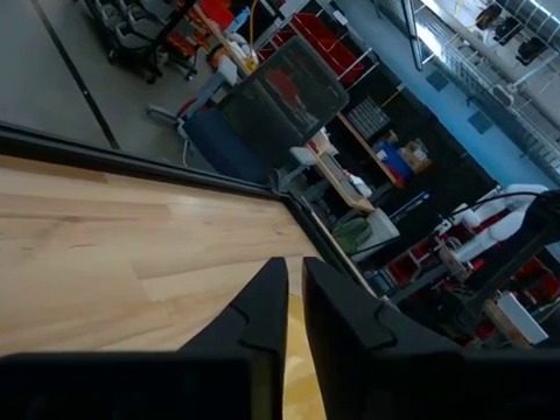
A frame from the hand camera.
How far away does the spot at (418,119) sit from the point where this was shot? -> 3.8 m
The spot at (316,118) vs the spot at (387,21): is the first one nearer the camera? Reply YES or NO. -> YES
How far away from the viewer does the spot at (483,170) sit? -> 3.7 m
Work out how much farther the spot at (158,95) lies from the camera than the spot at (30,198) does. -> 2.4 m
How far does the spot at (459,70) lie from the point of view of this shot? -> 3.9 m
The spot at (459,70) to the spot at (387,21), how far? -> 0.9 m
